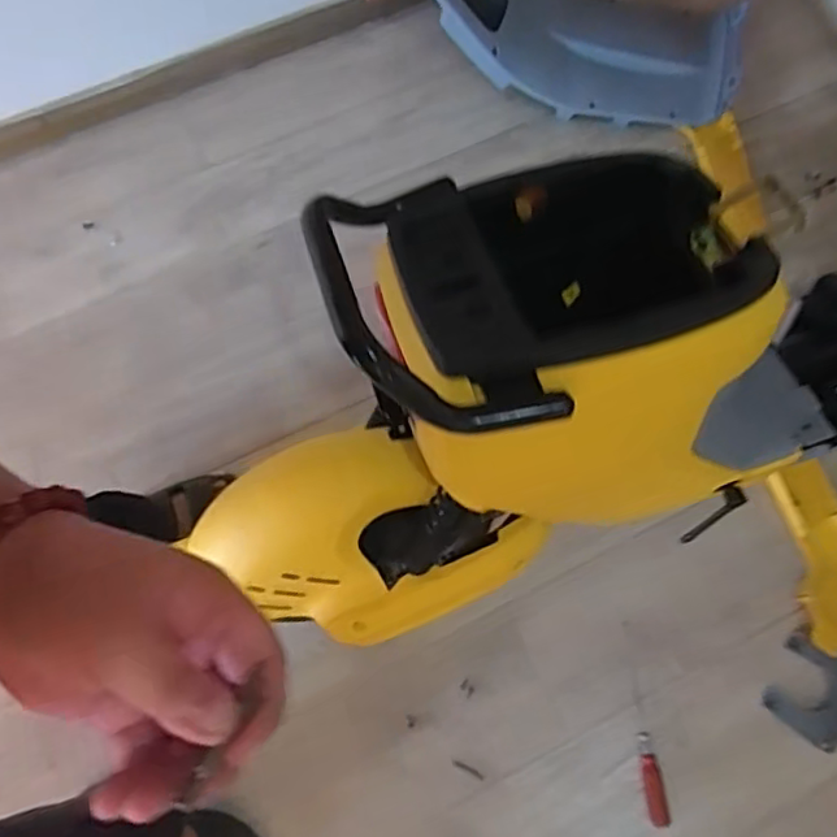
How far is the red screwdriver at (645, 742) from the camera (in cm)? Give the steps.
Opposite edges: (632, 673), (664, 828)
True size across the line of sight ≈ 22.5 cm
Size in pixels = √((664 − 632)² + (828 − 673)²) = 158 px
Focal length ≈ 730 px
Depth = focal length × true size / size in pixels = 730 × 22.5 / 158 = 104.0 cm
